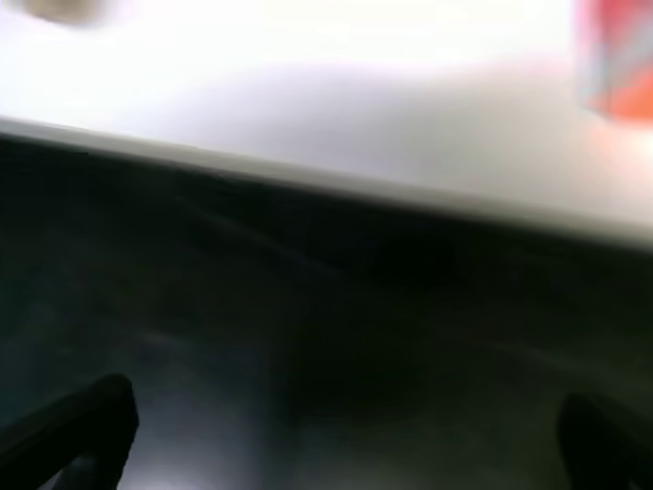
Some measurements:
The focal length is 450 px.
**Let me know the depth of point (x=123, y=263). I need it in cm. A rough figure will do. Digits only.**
21

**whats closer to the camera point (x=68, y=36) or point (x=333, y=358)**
point (x=68, y=36)

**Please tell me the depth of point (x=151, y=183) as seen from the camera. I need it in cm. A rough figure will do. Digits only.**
22

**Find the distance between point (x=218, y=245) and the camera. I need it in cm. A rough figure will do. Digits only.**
22

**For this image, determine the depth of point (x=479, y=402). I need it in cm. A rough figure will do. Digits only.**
20

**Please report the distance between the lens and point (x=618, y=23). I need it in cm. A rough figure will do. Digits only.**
17

